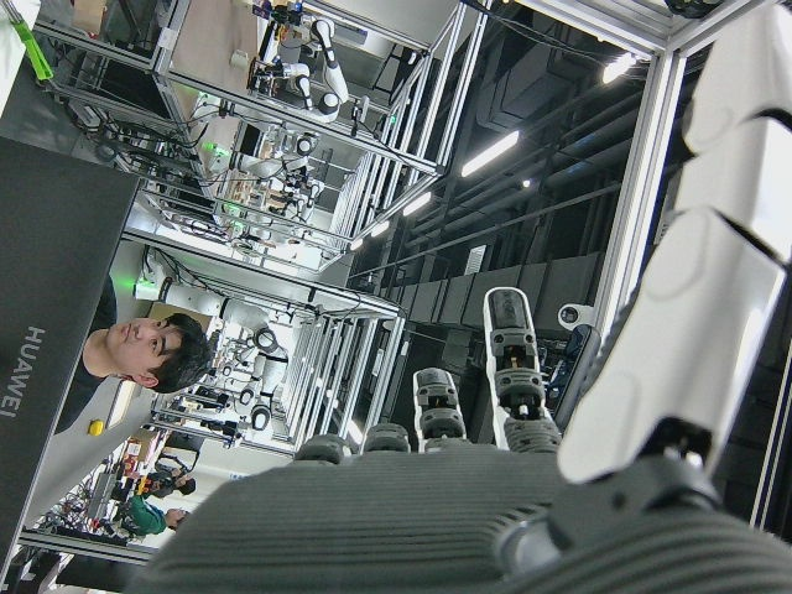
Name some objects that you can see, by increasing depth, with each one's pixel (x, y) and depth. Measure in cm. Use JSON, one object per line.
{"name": "black Huawei monitor", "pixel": [63, 217], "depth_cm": 69.8}
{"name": "green plastic tool", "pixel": [42, 69], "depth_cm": 112.2}

